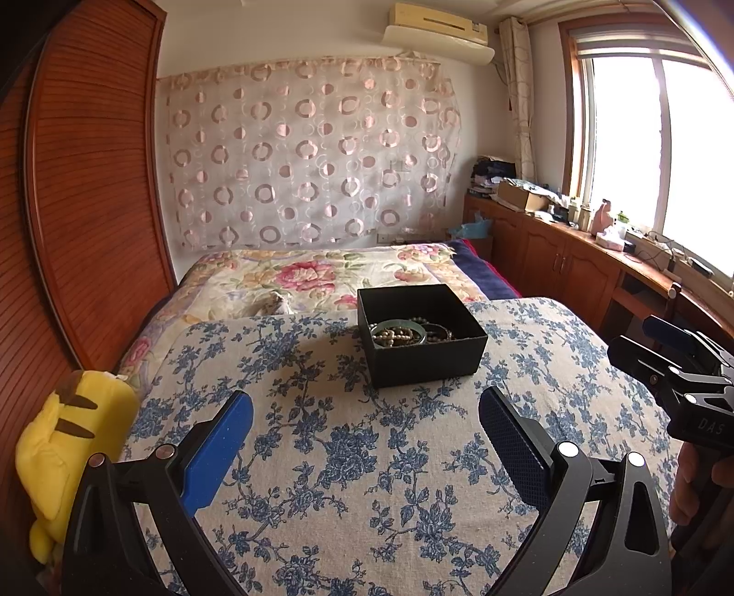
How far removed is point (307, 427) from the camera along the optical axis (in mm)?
254

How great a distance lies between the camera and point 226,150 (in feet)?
5.28

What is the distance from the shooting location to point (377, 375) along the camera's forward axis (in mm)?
286

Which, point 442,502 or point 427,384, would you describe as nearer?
point 442,502

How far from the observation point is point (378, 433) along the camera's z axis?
0.820 ft

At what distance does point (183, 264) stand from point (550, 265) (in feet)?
8.63

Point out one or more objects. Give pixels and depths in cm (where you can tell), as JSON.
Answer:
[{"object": "floral quilt", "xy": [312, 275], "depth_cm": 122.0}, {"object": "yellow plush toy", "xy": [69, 454]}, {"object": "blue-flowered cloth", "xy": [367, 458], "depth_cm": 22.6}, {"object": "wooden wardrobe", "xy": [69, 206]}, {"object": "pearl bead strand", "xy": [398, 339]}, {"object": "black open box", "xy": [426, 362], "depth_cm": 28.7}]

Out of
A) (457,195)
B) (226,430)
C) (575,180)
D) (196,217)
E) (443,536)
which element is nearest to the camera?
(226,430)

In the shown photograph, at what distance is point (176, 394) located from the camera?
0.27 meters

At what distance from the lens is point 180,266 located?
1.94 metres

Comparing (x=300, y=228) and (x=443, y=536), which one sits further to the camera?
(x=300, y=228)

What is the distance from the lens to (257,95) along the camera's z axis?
1444 mm

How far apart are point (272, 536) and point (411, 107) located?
7.629 ft

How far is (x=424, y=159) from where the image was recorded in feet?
6.28

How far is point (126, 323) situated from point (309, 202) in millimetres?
1551

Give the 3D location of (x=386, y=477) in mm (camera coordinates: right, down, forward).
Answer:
(16, 139, 210)

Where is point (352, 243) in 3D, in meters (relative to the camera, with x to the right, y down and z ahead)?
(-0.111, -0.542, 2.193)

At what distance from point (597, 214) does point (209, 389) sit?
6.020 ft
